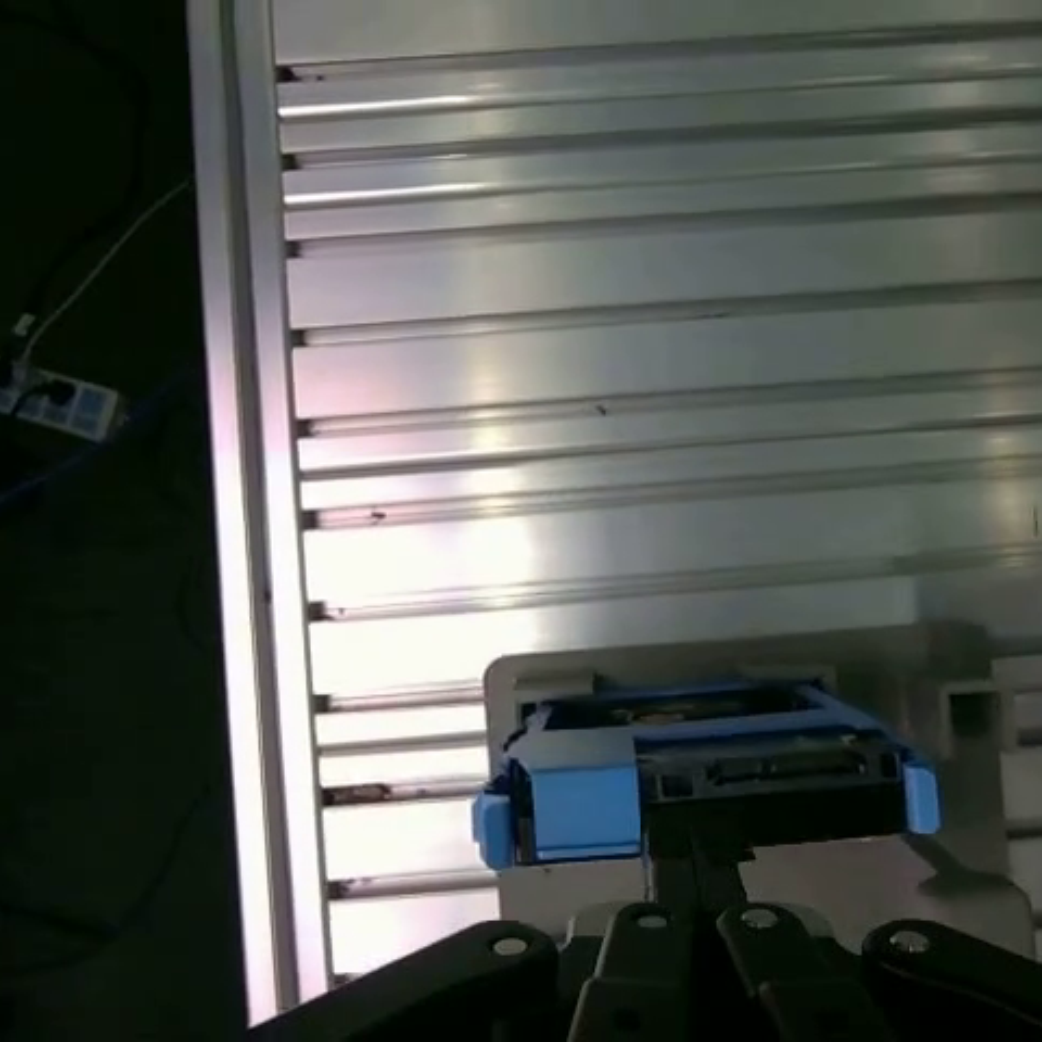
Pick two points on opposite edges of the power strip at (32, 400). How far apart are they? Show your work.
Actual size ≈ 7.4 cm
Opposite edges: (26, 422), (42, 370)
Size in pixels = √((42 − 26)² + (422 − 370)²) = 54 px
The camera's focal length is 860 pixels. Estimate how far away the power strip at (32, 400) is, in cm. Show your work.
Distance from the camera = focal length × actual size / size in pixels = 860 × 7.4 / 54 = 117.9 cm
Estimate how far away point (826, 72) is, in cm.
38.3
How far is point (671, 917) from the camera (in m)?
0.112
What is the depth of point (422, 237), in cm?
37.8
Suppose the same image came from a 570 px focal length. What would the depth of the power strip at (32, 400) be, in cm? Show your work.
Distance from the camera = focal length × actual size / size in pixels = 570 × 7.4 / 54 = 78.1 cm
